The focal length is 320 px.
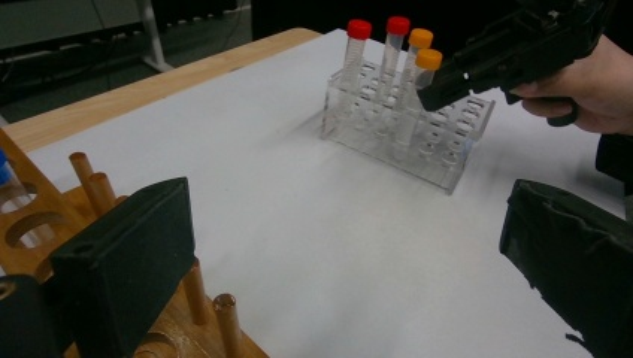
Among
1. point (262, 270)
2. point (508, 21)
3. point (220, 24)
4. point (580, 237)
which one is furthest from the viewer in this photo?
point (220, 24)

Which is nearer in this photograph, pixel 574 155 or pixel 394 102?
pixel 394 102

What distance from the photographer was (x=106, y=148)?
321 mm

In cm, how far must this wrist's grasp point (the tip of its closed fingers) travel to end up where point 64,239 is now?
13.0

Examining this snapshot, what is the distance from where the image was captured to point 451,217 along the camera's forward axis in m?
0.301

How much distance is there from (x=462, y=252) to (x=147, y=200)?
0.861 feet

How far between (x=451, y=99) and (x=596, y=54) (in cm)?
11.1

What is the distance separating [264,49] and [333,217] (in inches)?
16.51

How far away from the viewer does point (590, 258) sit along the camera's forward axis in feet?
0.203

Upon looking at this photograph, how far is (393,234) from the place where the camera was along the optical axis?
0.911 feet

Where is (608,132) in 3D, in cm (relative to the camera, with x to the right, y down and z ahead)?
(27.3, -4.4, 29.9)

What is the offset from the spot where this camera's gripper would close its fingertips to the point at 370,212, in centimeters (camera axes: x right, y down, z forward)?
(4.0, 2.4, 18.2)

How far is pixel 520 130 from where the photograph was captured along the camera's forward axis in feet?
1.404

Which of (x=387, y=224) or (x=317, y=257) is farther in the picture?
(x=387, y=224)

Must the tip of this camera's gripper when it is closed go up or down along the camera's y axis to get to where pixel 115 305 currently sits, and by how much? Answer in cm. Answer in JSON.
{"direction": "down", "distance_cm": 1.6}

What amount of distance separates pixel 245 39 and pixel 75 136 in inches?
78.30

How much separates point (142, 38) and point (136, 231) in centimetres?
234.4

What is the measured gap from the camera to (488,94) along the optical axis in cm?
49.6

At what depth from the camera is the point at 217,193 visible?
0.961ft

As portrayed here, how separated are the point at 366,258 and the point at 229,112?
9.67 inches

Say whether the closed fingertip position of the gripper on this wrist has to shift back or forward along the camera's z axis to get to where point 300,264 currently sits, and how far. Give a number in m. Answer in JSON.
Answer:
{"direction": "forward", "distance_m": 0.135}

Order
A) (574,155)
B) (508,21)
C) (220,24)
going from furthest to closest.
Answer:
(220,24) → (574,155) → (508,21)

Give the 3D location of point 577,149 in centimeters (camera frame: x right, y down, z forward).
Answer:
(33.1, -3.7, 40.6)

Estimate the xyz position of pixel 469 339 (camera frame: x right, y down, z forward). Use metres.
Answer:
(0.104, 0.109, 0.218)

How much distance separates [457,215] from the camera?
303 millimetres

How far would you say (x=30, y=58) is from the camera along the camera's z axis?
1655mm

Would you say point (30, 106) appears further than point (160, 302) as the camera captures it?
Yes
